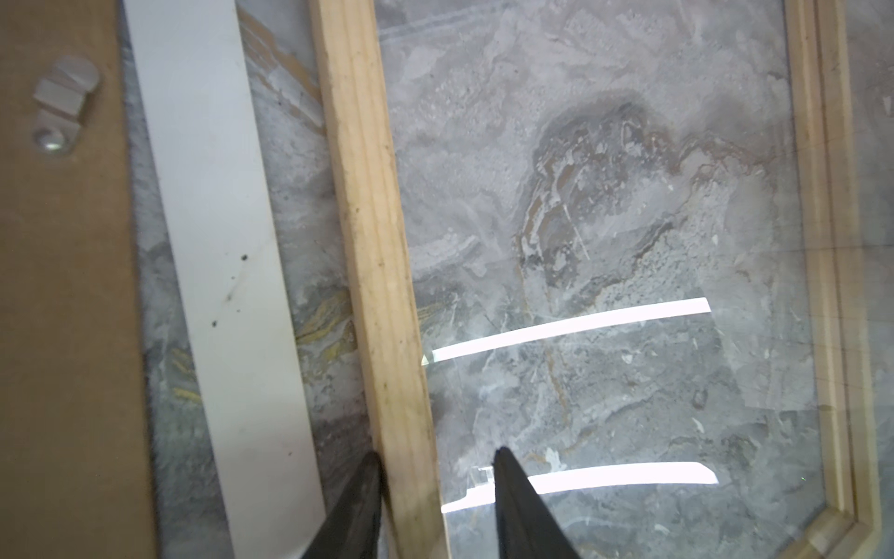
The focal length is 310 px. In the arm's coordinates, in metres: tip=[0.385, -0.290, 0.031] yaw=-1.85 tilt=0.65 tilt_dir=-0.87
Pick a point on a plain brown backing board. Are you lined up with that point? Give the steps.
Plain brown backing board: pixel (76, 474)
Going straight down, the gripper lands at: (435, 468)
Gap right in the picture ≈ -0.087 m
Gap up in the picture ≈ 0.009 m
Picture right, in the arm's axes = (cos(yaw), sin(yaw)) = (cos(-1.85), sin(-1.85)) = (-0.276, -0.961)
Picture up, in the arm's axes = (-sin(yaw), cos(yaw)) = (0.961, -0.276)
Move = gap right × picture right + gap up × picture up = -0.087 × (-0.276, -0.961) + 0.009 × (0.961, -0.276) = (0.033, 0.081) m
New position = tip + move = (0.385, -0.290) + (0.033, 0.081) = (0.418, -0.209) m
Length of the move = √(0.033² + 0.081²) = 0.087 m
Lined up (within 0.02 m)? 0.087 ≥ 0.02, so no
